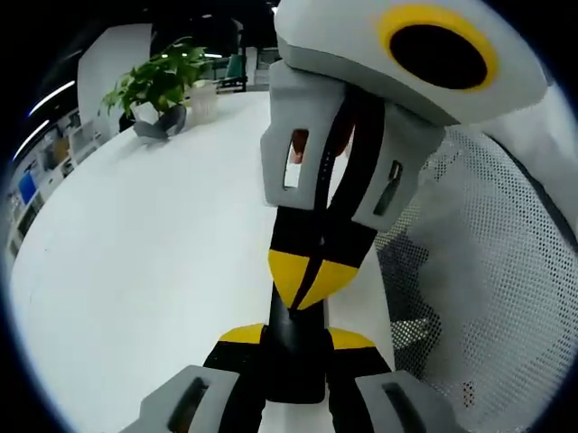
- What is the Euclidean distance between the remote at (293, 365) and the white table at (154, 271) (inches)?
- ~6.1 in
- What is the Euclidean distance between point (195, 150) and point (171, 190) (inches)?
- ~5.7 in
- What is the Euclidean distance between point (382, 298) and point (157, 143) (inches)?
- ~22.9 in
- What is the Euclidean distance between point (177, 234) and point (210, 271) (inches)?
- ~2.7 in
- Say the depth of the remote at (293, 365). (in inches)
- ~3.7 in
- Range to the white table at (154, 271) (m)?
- ~0.147 m
